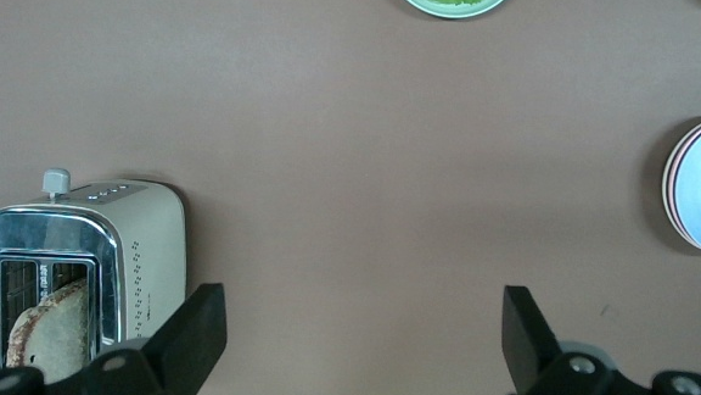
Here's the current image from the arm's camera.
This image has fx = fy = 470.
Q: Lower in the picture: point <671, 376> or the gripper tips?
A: Point <671, 376>
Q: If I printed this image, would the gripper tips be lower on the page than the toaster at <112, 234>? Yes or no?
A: Yes
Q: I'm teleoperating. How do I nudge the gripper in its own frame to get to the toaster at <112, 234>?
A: Left 0.280 meters, down 0.067 meters, forward 0.313 meters
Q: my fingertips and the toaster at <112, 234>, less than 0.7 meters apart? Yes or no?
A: Yes
